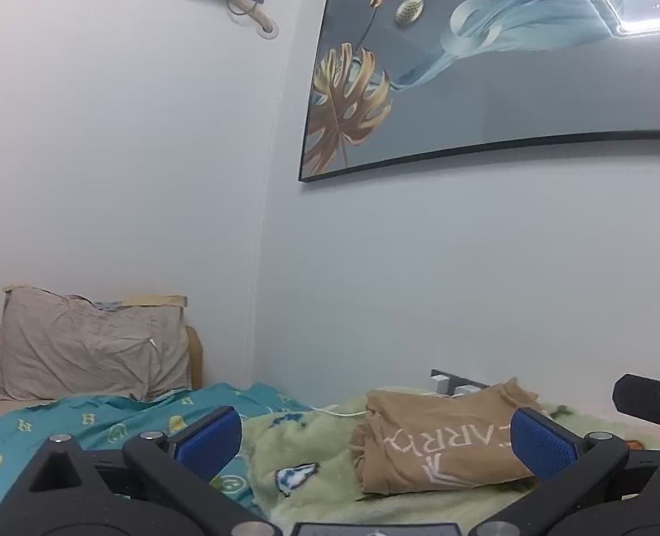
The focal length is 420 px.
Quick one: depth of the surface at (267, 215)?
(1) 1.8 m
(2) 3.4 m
(1)
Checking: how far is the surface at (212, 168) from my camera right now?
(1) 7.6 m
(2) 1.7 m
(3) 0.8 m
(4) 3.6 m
(2)
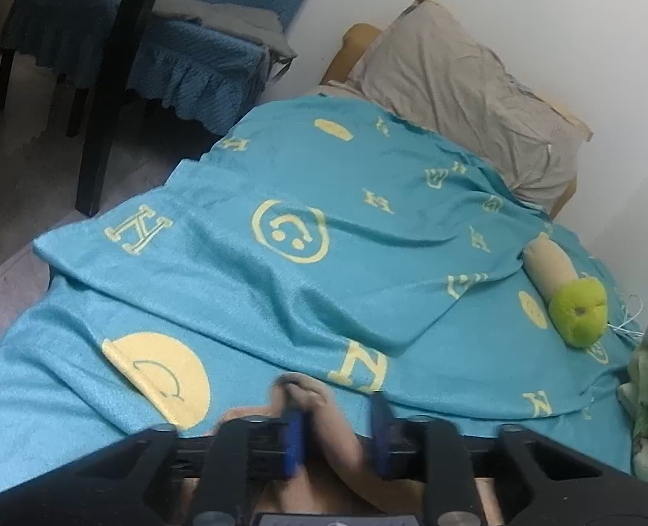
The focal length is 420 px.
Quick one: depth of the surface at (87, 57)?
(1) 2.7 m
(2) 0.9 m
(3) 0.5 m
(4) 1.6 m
(2)
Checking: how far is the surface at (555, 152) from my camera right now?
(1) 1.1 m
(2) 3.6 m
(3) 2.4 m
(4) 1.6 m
(1)
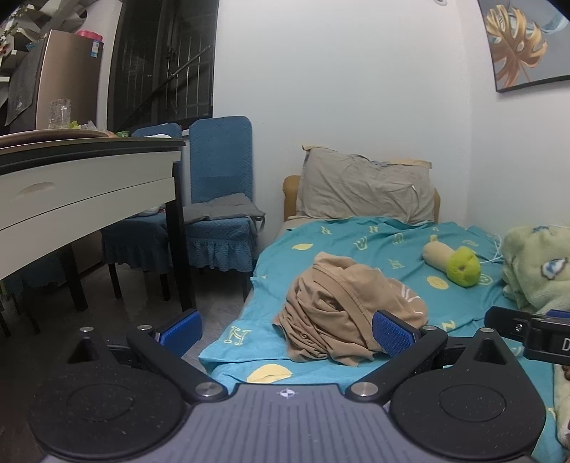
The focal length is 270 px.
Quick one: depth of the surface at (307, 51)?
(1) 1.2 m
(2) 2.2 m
(1)
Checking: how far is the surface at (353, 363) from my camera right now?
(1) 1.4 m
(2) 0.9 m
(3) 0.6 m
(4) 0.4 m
(4)
